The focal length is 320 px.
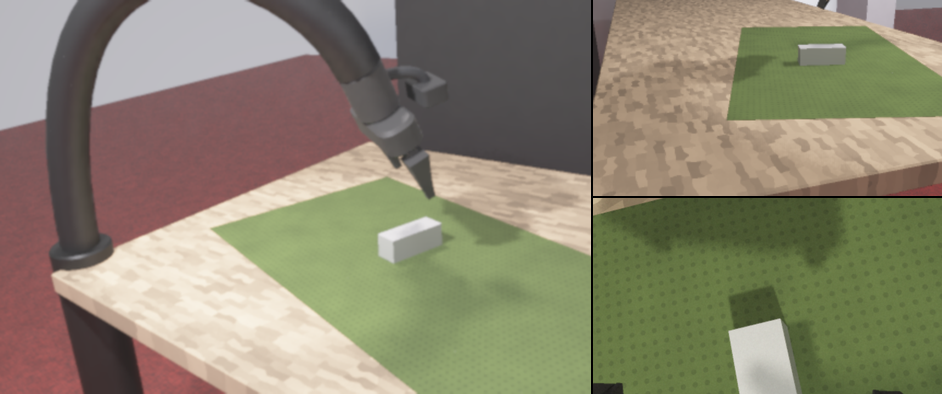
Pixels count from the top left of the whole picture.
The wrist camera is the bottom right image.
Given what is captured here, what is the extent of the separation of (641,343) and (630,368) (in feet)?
0.061

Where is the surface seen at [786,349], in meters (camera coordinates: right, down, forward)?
(0.011, 0.030, 0.175)

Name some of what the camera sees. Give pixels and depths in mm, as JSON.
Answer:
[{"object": "block", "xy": [768, 382], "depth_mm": 172}]

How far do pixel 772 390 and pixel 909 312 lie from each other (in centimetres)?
9.9

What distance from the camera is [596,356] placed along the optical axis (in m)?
0.230

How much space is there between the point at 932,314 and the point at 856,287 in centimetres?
5.0

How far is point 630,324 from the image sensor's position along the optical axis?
231 millimetres

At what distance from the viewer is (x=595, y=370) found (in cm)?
22.7

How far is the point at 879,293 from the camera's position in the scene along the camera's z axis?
0.204 metres

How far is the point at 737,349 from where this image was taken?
18.0cm

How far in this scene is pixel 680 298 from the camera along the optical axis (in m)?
0.228

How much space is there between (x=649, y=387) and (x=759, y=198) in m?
0.153

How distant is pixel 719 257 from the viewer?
230 millimetres

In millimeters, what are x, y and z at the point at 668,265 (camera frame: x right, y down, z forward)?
(-71, -22, 236)

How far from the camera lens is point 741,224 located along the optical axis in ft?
0.767
